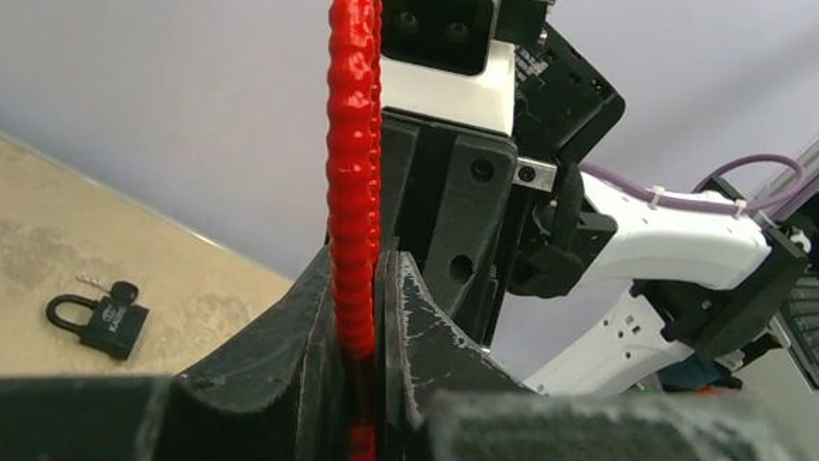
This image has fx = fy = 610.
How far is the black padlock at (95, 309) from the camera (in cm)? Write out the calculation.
True span ≈ 8.6 cm
Endpoints: (61, 294), (140, 329)
Span in pixels = √((140 − 61)² + (329 − 294)²) = 86 px
Distance = focal length × true span ÷ span in pixels = 610 × 8.6 ÷ 86 = 61.0 cm
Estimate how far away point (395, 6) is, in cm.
20.9
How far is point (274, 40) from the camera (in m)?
0.71
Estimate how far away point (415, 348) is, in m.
0.08
